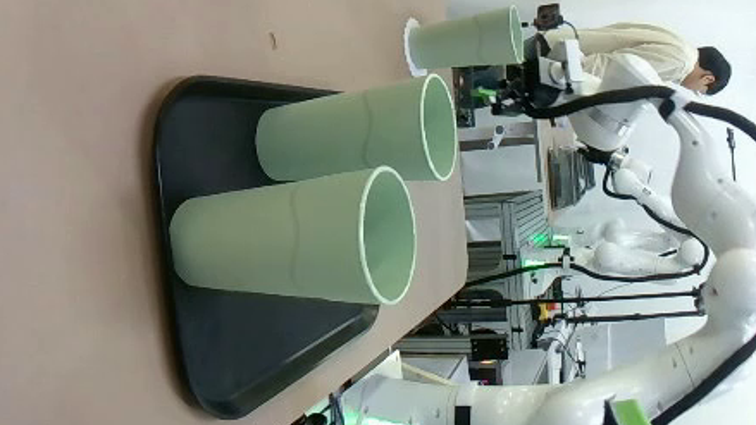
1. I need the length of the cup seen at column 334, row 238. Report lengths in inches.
6.6
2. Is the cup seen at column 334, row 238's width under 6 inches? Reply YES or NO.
YES.
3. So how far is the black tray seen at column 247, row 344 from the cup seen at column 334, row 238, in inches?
8.3
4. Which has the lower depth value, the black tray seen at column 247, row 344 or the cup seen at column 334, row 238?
cup
